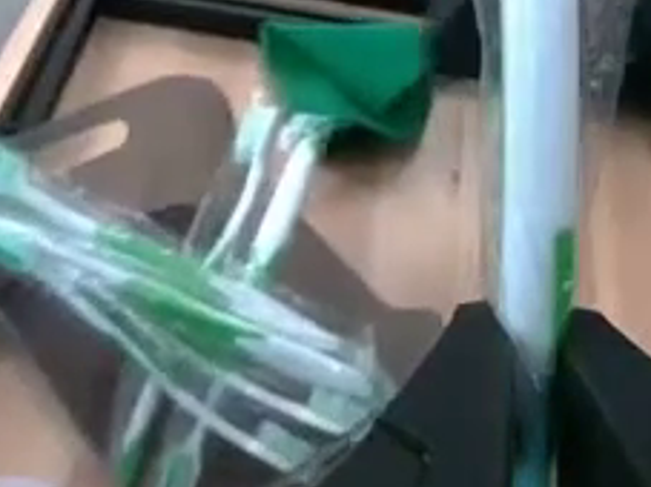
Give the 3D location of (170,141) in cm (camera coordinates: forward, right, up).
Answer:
(44.4, -7.0, 4.8)

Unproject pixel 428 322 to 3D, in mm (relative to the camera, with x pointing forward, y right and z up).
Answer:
(384, 44, -32)

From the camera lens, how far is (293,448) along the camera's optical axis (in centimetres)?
39.9

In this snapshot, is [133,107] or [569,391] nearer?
[569,391]

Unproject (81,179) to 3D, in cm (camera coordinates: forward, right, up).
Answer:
(41.7, -10.3, 2.8)

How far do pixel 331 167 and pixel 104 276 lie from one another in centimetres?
18.2

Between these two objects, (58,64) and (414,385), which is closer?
(414,385)

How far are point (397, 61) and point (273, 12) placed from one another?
106 millimetres

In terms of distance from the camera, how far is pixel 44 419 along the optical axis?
42.3 centimetres

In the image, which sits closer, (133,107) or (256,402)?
(256,402)

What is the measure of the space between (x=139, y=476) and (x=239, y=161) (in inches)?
5.73

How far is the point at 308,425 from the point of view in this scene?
400 millimetres

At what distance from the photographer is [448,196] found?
527mm

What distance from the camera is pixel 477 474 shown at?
6.7 cm

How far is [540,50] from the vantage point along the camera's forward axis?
89 mm

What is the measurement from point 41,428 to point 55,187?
0.106 meters

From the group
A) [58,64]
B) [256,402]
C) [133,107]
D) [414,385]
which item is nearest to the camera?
[414,385]

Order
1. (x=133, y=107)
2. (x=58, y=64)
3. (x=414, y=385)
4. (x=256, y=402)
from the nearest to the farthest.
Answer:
(x=414, y=385), (x=256, y=402), (x=133, y=107), (x=58, y=64)

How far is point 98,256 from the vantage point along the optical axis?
388 millimetres

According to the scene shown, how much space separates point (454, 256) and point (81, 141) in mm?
198

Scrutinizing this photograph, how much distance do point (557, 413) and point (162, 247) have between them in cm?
32.4

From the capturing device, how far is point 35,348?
37.6cm

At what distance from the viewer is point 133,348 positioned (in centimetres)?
38.9
